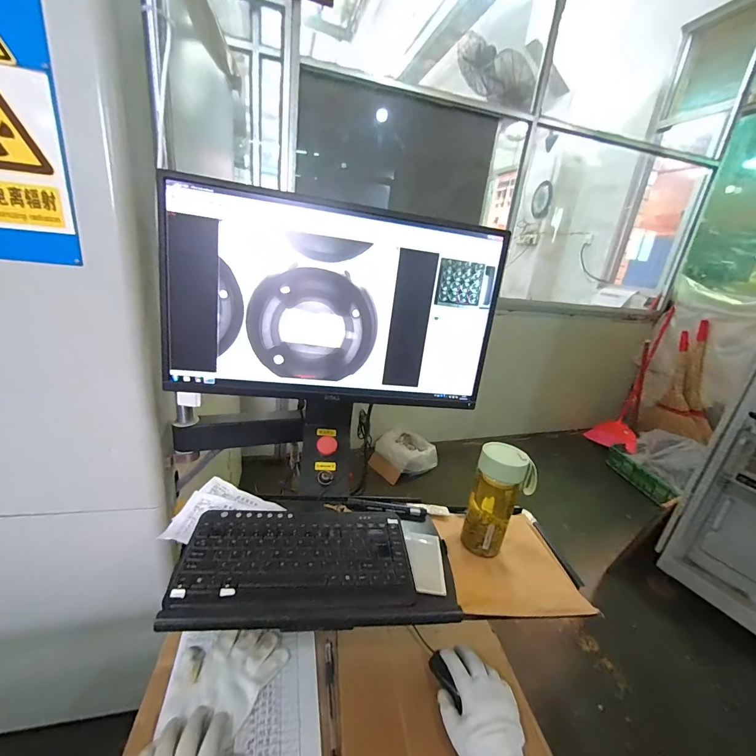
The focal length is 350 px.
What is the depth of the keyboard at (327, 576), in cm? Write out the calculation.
Opposite edges: (156, 615), (462, 615)
Real size ≈ 45.1 cm
Size in the image = 462 − 156 = 306 px
Distance = focal length × real size / size in the image = 350 × 45.1 / 306 = 51.6 cm
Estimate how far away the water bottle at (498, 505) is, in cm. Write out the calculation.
Opposite edges: (513, 445), (485, 557)
Real size ≈ 19.2 cm
Size in the image = √((513 − 485)² + (557 − 445)²) = 115 px
Distance = focal length × real size / size in the image = 350 × 19.2 / 115 = 58.4 cm
